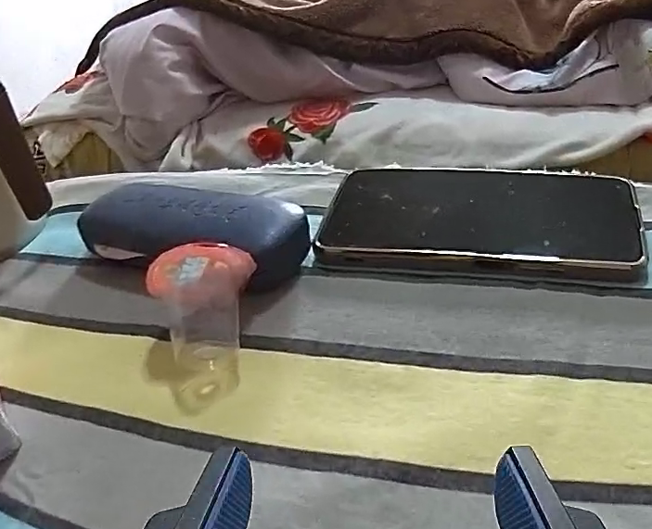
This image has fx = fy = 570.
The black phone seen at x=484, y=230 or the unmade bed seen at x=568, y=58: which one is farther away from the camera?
the unmade bed
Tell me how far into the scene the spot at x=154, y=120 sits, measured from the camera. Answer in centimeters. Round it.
71cm
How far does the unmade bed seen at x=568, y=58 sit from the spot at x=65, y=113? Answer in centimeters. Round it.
72cm
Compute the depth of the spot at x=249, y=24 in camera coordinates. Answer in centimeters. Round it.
71cm
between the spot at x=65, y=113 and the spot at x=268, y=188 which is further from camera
the spot at x=65, y=113
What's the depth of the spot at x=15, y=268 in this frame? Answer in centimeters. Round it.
34cm
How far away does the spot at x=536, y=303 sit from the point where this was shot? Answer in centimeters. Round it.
23cm
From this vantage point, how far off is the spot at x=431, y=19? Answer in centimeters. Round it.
73cm
